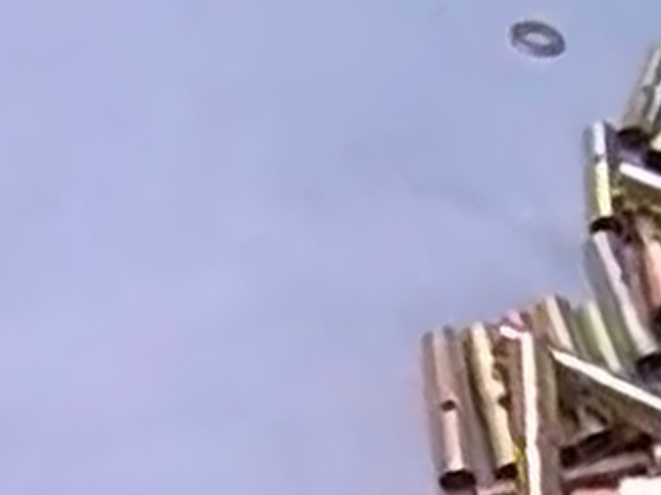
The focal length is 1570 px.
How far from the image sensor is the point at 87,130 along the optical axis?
42.3 cm

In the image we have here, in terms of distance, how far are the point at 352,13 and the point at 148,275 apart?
14.1 centimetres

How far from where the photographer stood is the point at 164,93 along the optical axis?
44.2cm

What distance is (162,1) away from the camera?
1.536ft

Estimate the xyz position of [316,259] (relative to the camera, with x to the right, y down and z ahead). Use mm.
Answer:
(-4, 3, 407)

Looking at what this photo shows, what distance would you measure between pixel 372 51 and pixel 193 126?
0.232 ft

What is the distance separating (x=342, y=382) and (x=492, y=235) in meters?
0.07

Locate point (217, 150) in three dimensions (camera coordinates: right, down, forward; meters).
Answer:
(-0.031, -0.027, 0.433)

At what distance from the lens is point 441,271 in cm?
40.9

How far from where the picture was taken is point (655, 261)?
0.41 meters

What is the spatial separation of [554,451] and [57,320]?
11.9cm

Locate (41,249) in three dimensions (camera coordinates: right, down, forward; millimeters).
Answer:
(-71, 0, 381)

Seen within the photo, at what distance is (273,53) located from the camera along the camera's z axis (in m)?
0.47

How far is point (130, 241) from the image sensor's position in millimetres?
391

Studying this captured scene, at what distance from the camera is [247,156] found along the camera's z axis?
0.43 metres

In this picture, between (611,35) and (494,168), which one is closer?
(494,168)

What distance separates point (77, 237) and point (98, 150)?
3.5 centimetres

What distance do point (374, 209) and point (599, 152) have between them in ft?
0.22

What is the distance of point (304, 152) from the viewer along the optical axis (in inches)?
17.29
